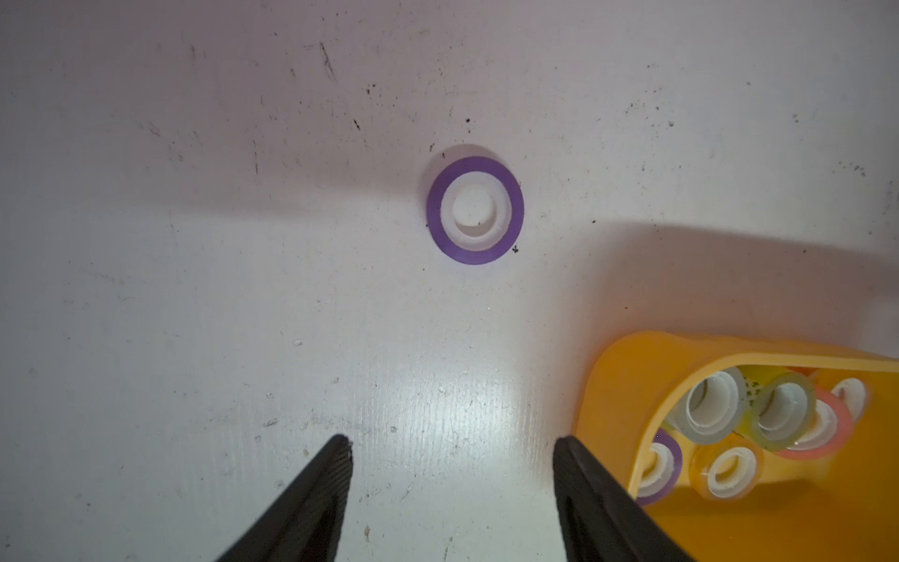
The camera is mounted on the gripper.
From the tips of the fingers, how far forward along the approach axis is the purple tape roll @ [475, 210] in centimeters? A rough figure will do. About 11 cm.
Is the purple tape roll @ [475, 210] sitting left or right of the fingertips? Right.
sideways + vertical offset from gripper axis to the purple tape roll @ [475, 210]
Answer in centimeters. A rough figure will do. 1 cm right, 4 cm up.
